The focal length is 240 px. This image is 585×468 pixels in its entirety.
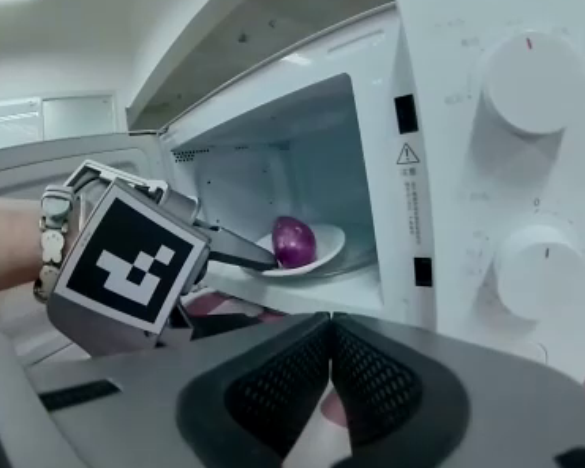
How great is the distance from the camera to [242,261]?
8.57 inches

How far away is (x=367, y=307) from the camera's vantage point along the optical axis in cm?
18.4

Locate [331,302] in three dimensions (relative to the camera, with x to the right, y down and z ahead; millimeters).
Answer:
(33, 62, 210)

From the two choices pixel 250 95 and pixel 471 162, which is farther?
pixel 250 95

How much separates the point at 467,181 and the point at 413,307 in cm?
10.6

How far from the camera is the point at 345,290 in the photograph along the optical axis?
0.713 feet

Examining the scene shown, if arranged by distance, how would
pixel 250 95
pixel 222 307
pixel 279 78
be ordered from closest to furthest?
pixel 279 78, pixel 250 95, pixel 222 307

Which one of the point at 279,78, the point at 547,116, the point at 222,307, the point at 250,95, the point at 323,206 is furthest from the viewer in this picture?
the point at 323,206

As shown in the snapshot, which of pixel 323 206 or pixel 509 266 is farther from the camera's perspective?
pixel 323 206

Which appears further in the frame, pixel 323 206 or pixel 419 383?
pixel 323 206

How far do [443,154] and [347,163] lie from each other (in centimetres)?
35.0

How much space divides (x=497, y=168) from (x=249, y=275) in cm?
27.6

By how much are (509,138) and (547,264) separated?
5.2cm

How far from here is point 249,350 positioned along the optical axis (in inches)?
3.14

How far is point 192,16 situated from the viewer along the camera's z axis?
131.7cm

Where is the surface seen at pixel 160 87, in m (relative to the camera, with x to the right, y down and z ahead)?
(-1.608, -1.633, 2.372)

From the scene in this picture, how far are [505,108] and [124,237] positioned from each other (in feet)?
0.51

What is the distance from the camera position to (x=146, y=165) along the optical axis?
0.29 metres

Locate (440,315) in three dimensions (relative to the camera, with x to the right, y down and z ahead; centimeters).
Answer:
(7.7, 4.6, 11.1)

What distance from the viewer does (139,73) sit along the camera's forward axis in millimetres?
2235

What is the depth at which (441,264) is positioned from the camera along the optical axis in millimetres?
102

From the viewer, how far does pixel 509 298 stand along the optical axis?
0.232 ft

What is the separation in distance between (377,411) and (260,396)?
4.3 centimetres
